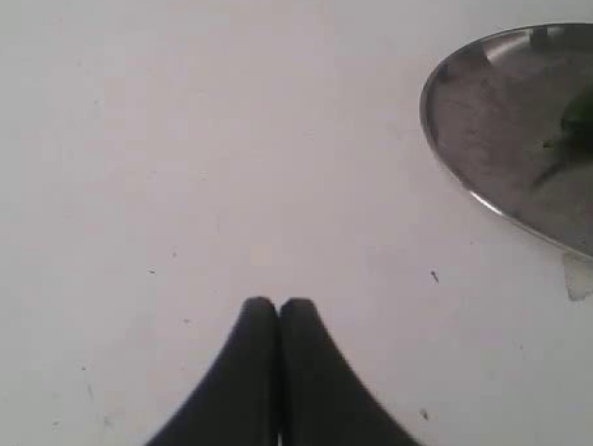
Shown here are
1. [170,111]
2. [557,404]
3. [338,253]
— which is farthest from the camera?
[170,111]

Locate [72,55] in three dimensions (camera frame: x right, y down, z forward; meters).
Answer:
(-0.177, -0.132, 0.494)

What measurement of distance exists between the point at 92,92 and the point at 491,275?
0.982 feet

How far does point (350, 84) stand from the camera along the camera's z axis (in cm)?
45.7

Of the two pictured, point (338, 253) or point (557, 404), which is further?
point (338, 253)

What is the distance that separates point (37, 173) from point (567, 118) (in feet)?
1.039

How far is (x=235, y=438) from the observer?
0.075 meters

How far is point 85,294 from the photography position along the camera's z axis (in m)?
0.304

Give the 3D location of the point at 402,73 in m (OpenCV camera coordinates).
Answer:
(0.078, -0.109, 0.469)

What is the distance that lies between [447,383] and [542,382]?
1.50 inches

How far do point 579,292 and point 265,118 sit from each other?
214 mm

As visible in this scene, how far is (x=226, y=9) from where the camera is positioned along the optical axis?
56.2cm

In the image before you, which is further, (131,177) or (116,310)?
(131,177)

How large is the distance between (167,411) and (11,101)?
285 mm

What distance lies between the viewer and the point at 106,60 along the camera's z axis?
1.601ft

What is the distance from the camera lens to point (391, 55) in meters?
0.493

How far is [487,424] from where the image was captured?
25.6cm

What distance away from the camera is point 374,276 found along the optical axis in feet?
1.030

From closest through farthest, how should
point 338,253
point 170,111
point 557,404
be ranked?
1. point 557,404
2. point 338,253
3. point 170,111

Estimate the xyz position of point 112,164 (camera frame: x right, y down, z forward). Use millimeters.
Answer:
(-111, -36, 384)

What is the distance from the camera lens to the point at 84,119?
1.384ft

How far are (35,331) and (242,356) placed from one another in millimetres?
224
